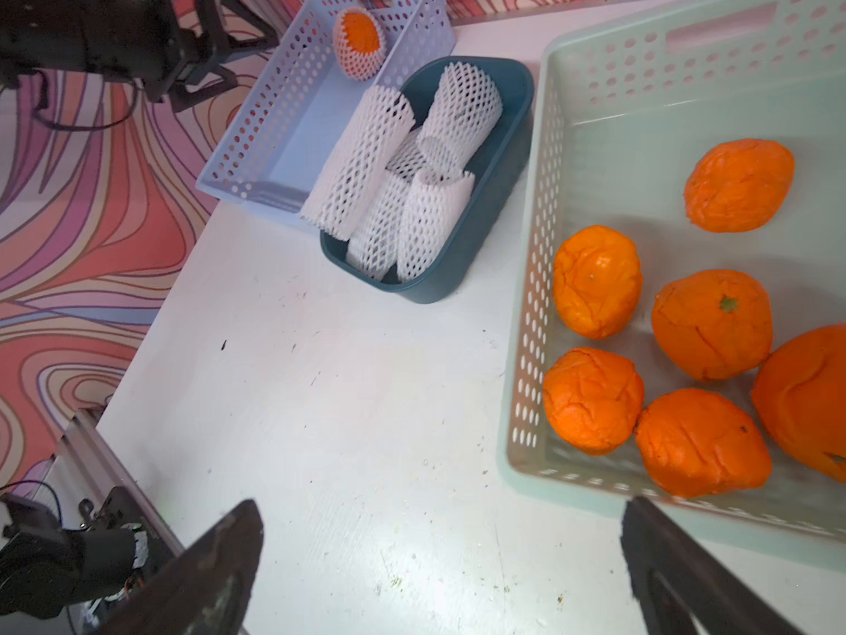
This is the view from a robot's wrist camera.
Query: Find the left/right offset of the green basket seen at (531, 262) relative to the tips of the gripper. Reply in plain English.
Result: The lateral offset of the green basket seen at (531, 262) from the gripper fingertips is 61 millimeters right.
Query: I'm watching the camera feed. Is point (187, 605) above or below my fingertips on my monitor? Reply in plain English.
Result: Point (187, 605) appears below the fingertips in the photo.
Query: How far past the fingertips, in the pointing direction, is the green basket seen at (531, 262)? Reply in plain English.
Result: Looking down the gripper's axis, the fingertips are behind the green basket seen at (531, 262) by 197 millimeters.
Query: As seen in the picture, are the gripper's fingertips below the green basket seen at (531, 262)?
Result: Yes.
